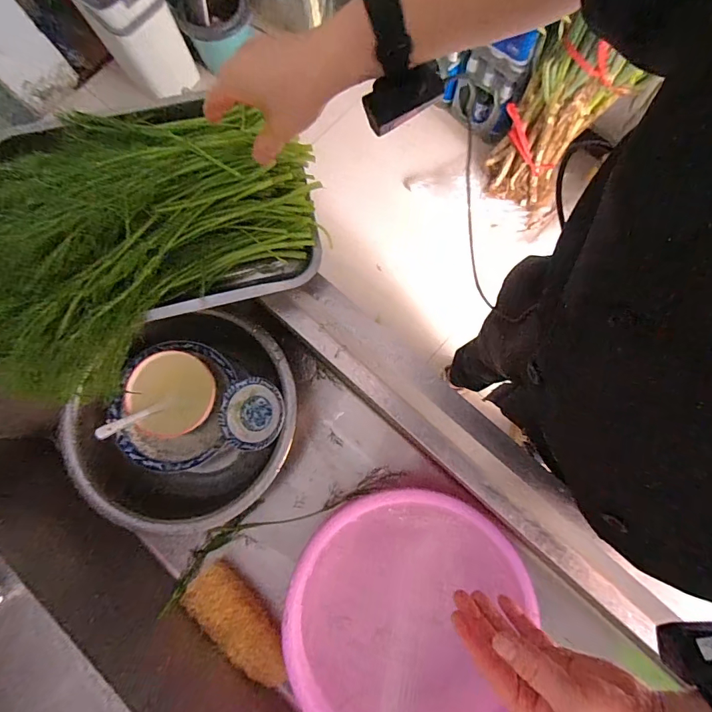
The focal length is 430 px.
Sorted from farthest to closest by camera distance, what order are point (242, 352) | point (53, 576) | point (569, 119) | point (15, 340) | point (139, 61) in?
point (139, 61), point (569, 119), point (242, 352), point (53, 576), point (15, 340)

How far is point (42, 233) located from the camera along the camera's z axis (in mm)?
448

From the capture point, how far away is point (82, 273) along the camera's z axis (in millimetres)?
463

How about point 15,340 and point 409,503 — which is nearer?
point 15,340

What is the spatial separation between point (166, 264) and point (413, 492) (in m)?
0.44

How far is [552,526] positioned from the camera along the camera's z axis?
1.574ft

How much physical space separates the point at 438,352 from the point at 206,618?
2.916 feet

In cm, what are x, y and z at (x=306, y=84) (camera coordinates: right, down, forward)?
(-4.1, -22.9, 34.7)

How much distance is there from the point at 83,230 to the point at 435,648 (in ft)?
2.20

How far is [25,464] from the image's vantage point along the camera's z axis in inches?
24.91

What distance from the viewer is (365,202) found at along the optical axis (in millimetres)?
1383

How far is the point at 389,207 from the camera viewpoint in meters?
1.39

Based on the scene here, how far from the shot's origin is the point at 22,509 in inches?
22.99

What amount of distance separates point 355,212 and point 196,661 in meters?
1.19

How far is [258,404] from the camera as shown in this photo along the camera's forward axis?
0.68m

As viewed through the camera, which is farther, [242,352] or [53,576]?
[242,352]

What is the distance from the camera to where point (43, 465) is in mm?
650

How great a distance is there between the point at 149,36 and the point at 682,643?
1.66m

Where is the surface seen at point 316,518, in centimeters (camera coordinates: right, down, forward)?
(-6.2, 26.4, 72.4)

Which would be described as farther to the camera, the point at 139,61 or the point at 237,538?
the point at 139,61

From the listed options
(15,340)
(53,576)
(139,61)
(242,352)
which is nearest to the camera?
(15,340)

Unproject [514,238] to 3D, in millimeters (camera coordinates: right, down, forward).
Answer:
(525, -392, 1360)

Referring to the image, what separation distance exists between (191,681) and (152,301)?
475 mm
